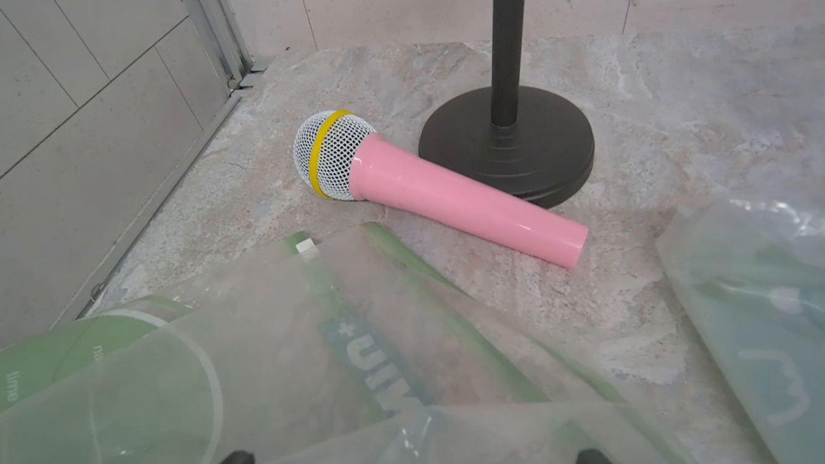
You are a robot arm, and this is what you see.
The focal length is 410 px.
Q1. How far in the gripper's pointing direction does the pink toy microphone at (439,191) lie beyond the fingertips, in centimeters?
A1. about 14.2 cm

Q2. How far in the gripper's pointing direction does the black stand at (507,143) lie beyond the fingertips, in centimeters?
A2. about 18.4 cm

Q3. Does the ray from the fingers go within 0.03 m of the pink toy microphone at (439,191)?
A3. yep

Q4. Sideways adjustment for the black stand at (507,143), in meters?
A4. right by 0.054 m

